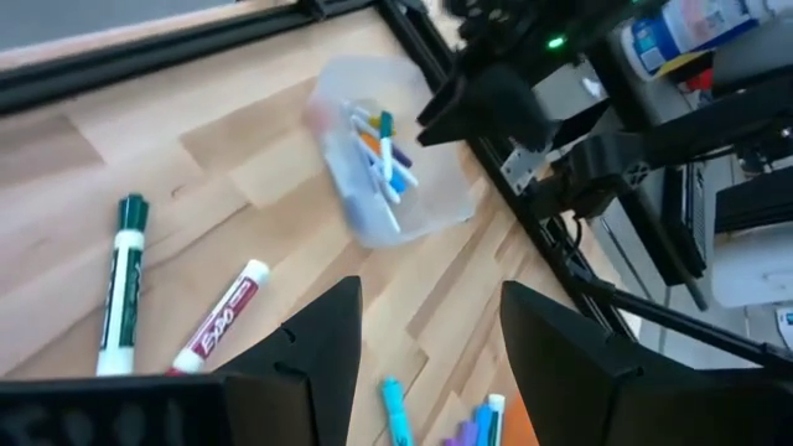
<question>Would the gripper still be short of the red-lettered marker at column 223, row 319 after advancing 2.4 in in the direction it points?</question>
<answer>Yes.</answer>
<question>Relative to the gripper's current aim, how far over and up or down is the red-lettered marker at column 223, row 319?</question>
<answer>5.4 in to the left, 4.1 in down.</answer>
<question>Give me the fingertip distance to the green-capped marker at column 120, row 284.</question>
<answer>9.4 in.</answer>
